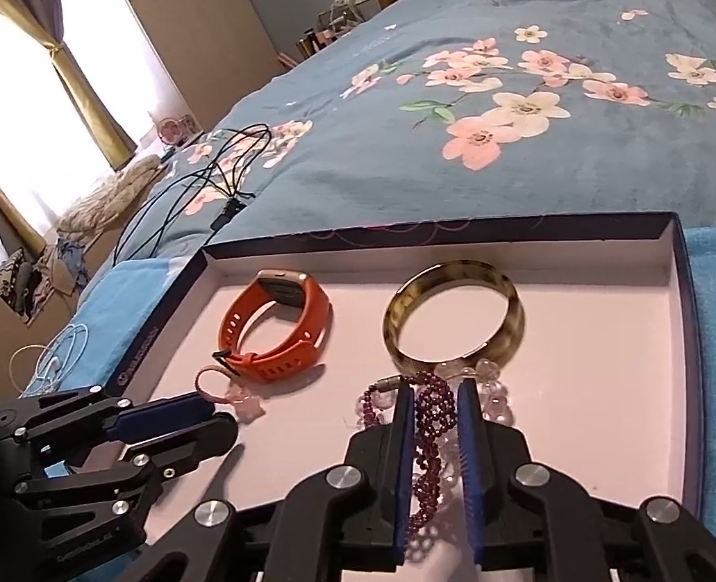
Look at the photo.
(1) What's the straight distance from the surface at <428, 236> over to the surface at <498, 287> (centimetres)?
Solution: 4.1
(2) What's the straight distance from the surface at <100, 57> over to the surface at <576, 216> (centimetres)?
Solution: 279.0
(3) What's the straight distance from the surface at <371, 512> over to the surface at <289, 23> (centimetres)?
Solution: 296.1
(4) the depth at the surface at <100, 57> (centimetres)?
Solution: 192.9
(5) By what amount is the surface at <274, 7> deeper than the surface at <576, 216> (centimetres)?
Solution: 216.6
(6) The surface at <289, 23>: how much farther than the surface at <498, 287> (centimetres)?
Solution: 220.1
(7) Is the surface at <371, 512> more distant from the camera than 9.8 cm? (Y/N)
Solution: N.
